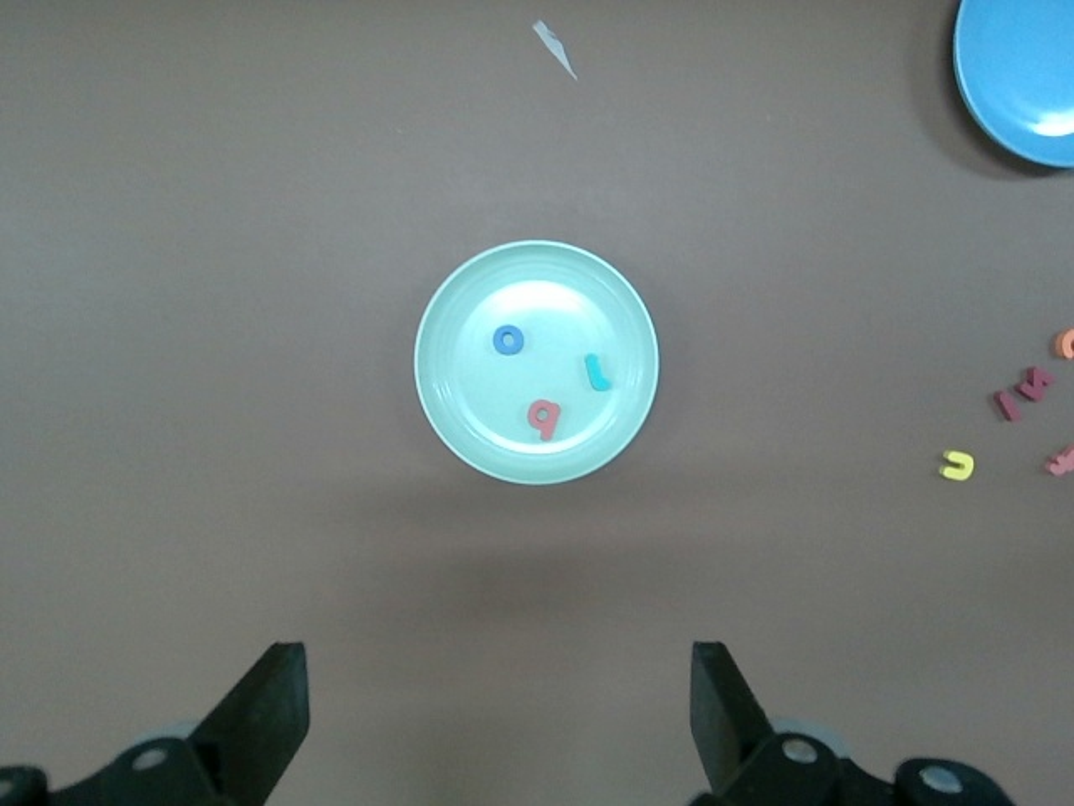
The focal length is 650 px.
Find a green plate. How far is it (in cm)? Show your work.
Location: (534, 351)
Endpoints: (415, 373), (657, 351)
Apparent size = √((657 − 415)² + (373 − 351)²) = 243 px
Physical size ≈ 19.7 cm
Distance = focal length × physical size / apparent size = 650 × 19.7 / 243 = 52.7 cm
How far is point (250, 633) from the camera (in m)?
0.578
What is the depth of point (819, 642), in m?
0.584
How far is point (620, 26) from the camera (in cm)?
52.2
